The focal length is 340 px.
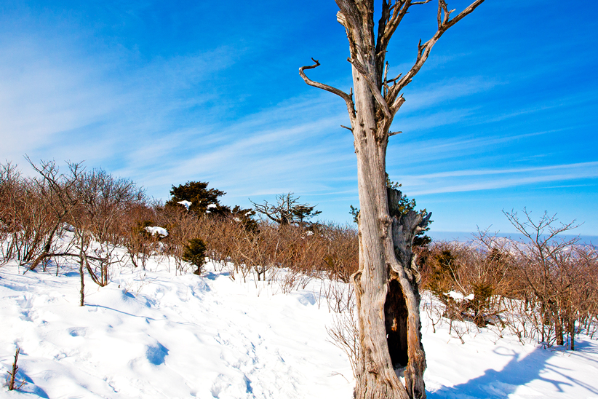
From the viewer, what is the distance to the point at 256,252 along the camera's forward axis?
10.0 meters

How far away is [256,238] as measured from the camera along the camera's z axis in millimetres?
9971

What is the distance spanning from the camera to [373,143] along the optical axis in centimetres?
352

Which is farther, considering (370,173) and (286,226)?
(286,226)

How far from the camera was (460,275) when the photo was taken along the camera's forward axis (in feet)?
31.0

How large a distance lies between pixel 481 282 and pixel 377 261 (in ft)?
19.2

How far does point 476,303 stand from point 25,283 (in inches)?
356

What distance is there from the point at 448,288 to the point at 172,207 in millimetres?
14108

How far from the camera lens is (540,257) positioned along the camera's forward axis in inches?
280

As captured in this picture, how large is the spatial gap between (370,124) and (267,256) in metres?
7.58

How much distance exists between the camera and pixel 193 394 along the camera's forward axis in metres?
3.72

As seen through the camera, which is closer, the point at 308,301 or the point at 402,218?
the point at 402,218

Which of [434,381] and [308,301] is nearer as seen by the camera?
[434,381]

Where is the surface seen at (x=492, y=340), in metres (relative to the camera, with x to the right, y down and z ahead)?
(3.75, 2.72, 7.07)

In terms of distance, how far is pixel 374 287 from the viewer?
3.46 m

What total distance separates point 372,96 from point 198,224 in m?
10.4

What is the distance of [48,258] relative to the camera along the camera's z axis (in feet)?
24.2

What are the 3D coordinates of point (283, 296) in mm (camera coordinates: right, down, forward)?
(-412, 2344, 8371)

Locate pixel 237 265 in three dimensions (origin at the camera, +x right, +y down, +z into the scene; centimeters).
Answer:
(-184, 192, 996)

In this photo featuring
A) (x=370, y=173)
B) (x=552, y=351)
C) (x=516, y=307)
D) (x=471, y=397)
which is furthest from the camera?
(x=516, y=307)

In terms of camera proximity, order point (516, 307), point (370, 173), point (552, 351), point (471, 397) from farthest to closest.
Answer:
point (516, 307) → point (552, 351) → point (471, 397) → point (370, 173)

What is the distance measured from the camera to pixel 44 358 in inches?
138

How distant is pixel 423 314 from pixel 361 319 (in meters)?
6.04
